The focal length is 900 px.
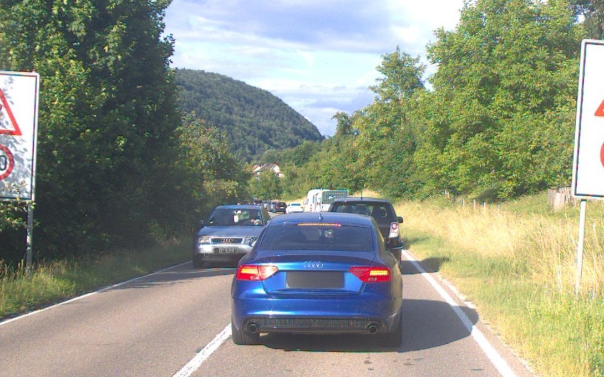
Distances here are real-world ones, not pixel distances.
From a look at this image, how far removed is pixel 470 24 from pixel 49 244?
35844mm

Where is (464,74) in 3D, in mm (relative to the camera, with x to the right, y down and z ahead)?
(8776, -5914, 47958)

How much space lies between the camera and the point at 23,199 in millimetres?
15172

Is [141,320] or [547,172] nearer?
[141,320]

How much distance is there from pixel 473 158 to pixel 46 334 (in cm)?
3773

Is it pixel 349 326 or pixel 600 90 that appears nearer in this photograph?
pixel 349 326

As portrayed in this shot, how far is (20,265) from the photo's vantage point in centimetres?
1917

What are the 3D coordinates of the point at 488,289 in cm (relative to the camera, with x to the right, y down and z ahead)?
(320, 165, 1520)

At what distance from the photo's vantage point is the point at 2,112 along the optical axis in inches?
597

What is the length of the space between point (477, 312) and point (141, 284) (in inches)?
266

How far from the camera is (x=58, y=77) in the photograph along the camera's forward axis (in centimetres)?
1882

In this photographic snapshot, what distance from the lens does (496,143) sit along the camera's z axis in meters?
47.2

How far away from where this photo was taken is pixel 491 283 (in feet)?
51.3

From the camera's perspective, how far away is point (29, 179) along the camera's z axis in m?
15.1

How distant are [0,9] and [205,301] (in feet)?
29.3

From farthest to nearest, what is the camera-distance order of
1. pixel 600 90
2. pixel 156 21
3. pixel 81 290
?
pixel 156 21
pixel 81 290
pixel 600 90

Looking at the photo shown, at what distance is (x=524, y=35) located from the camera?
155ft

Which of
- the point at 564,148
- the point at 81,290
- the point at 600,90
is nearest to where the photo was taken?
the point at 600,90

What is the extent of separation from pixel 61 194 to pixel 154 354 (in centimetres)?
977

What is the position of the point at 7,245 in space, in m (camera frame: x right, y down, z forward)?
(-5.97, 1.11, 18.96)

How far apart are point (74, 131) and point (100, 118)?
1.48 m

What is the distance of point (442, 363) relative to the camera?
8.63 m

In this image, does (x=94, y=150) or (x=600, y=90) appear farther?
(x=94, y=150)
